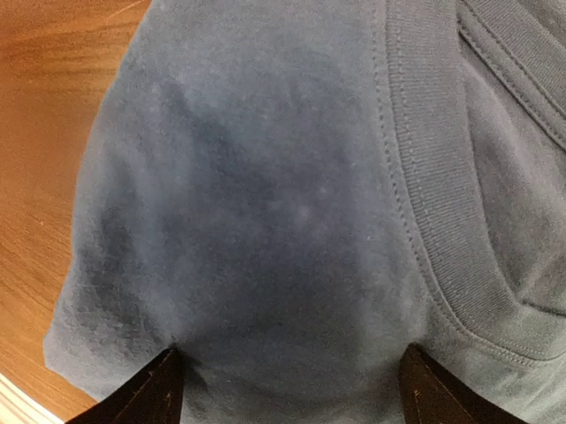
1. Which is at a greater distance from the camera, pixel (x=95, y=204) or pixel (x=491, y=54)?
pixel (x=95, y=204)
2. Please tell me the depth of pixel (x=104, y=161) as seen from the camera. Give it in centimeters. No need to be exact. Leave out the unit.
8
3. Estimate how far from the lens pixel (x=335, y=168) is. Give it in centimeters. No need to be exact. Leave out the unit.
8
4. Which of pixel (x=77, y=149) and pixel (x=136, y=39) is at the front, depth-wise?
pixel (x=136, y=39)
